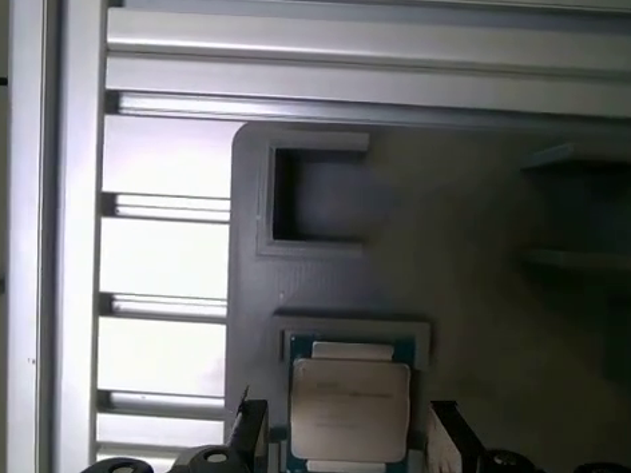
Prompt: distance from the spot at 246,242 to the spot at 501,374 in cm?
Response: About 11 cm.

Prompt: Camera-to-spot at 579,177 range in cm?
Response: About 20 cm.

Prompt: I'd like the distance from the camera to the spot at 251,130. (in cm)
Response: About 20 cm.

